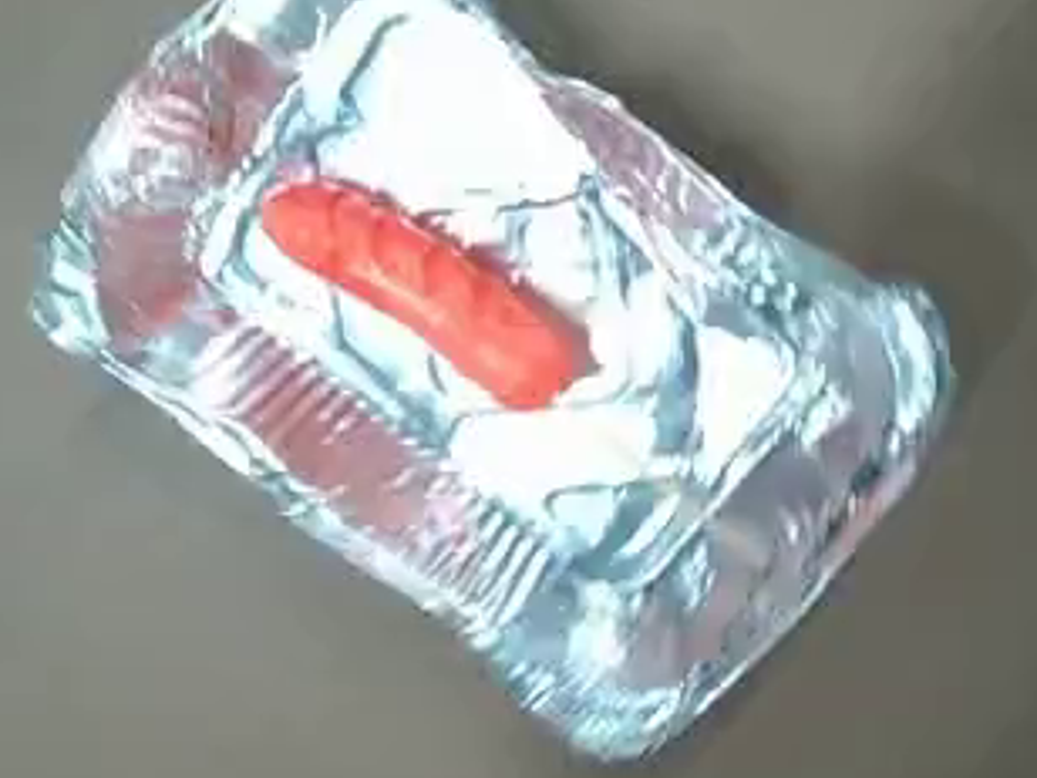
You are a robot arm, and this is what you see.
Before the grasp: does the pan fit within a 8 inches grip aperture? Return a boolean.
True
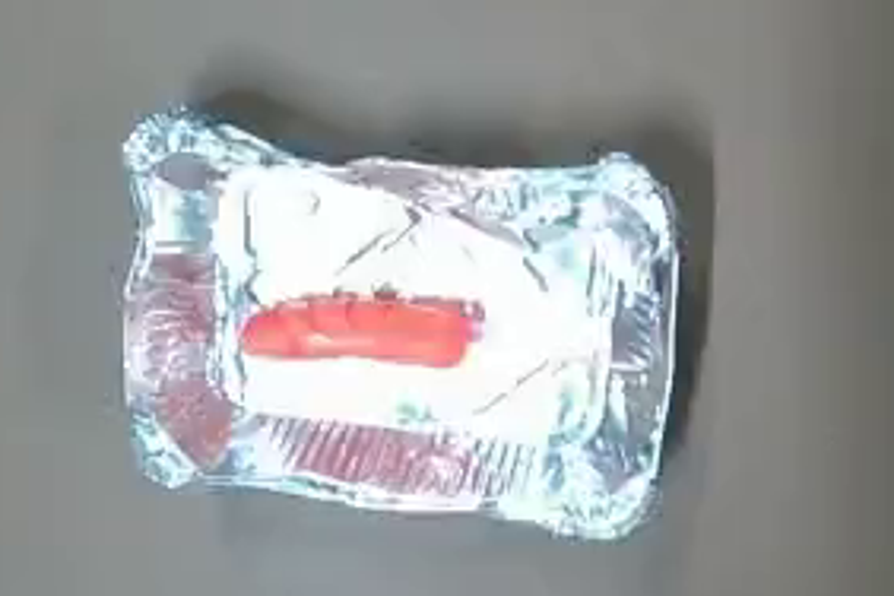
Before the grasp: does the aluminum foil pan fit within a 3 inches grip aperture? Return a boolean.
False
